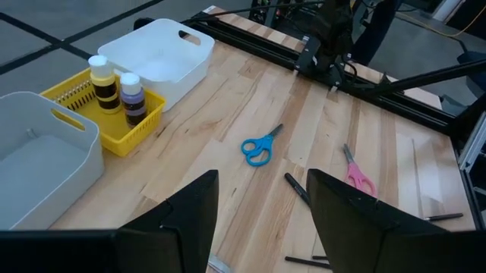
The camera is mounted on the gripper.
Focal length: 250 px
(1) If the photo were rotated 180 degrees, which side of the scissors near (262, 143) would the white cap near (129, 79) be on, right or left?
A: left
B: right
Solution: B: right
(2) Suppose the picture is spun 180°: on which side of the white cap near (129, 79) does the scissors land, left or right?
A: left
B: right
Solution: A: left
